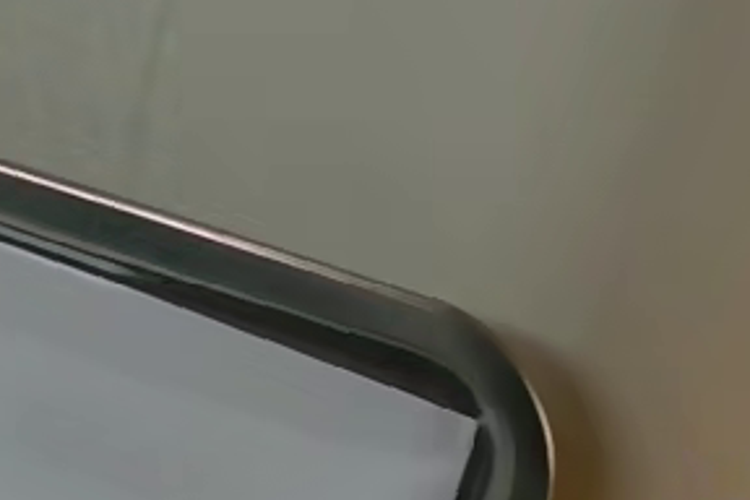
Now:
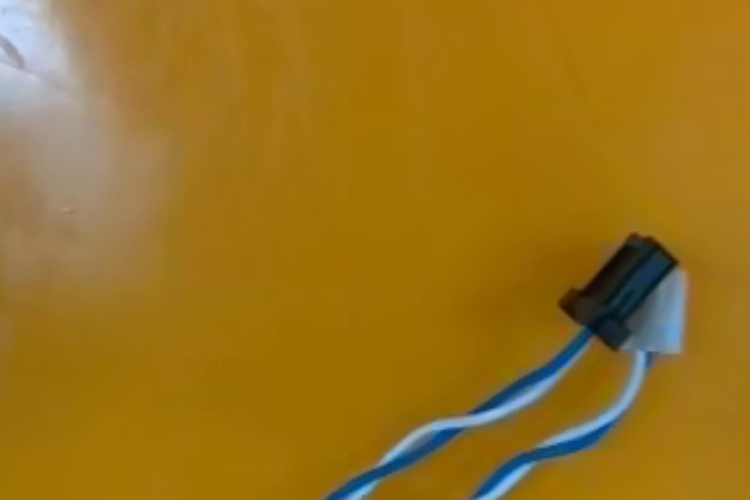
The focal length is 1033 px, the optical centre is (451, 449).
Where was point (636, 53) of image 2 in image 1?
out of view
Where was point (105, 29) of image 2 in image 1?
out of view
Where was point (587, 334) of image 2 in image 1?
out of view
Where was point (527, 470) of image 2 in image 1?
out of view
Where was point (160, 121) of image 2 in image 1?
out of view
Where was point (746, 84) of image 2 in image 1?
out of view
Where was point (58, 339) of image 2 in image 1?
out of view
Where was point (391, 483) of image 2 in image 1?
out of view
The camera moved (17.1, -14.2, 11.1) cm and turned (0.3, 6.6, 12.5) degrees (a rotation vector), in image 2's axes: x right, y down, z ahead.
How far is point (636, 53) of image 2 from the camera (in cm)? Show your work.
Same point in image 1: out of view, so can't triangulate
Depth ≈ 10.1 cm
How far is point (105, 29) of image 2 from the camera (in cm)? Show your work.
Same point in image 1: out of view, so can't triangulate
Depth ≈ 10.0 cm
